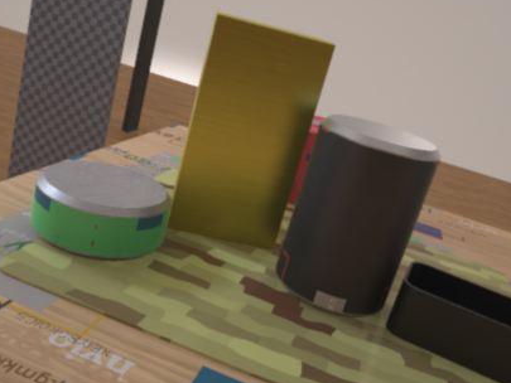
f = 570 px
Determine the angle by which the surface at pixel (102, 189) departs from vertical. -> ~90 deg
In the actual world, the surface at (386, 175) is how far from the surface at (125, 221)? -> ~14.9 cm
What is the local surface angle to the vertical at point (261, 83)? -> ~0 deg
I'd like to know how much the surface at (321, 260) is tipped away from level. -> ~90 deg
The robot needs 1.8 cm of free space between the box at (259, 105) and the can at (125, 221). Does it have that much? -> nope
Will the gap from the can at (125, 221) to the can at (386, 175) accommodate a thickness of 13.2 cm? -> nope
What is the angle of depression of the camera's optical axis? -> ~17 deg
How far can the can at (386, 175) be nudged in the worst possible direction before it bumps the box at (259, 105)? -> ~1.7 cm
